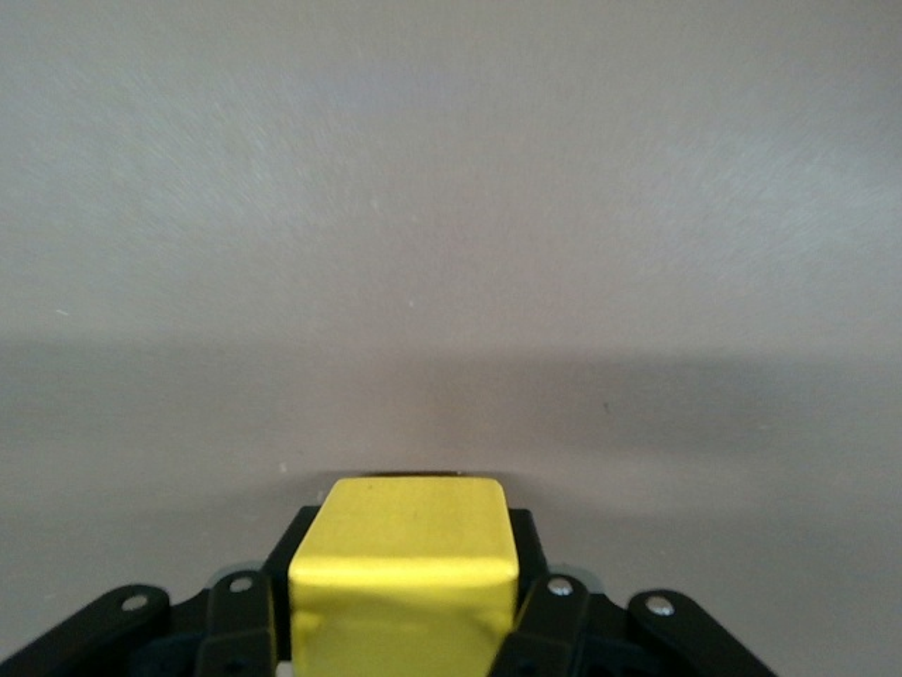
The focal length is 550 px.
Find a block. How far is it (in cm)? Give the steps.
Position in the image: (400, 571)
Opposite edges: (288, 576), (517, 576)
Apparent size = 517 - 288 = 229 px
Actual size ≈ 5.0 cm
Distance = focal length * actual size / apparent size = 550 * 5.0 / 229 = 12.0 cm
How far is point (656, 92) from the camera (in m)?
0.164
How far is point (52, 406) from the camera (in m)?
0.170
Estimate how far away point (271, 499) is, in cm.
17.6
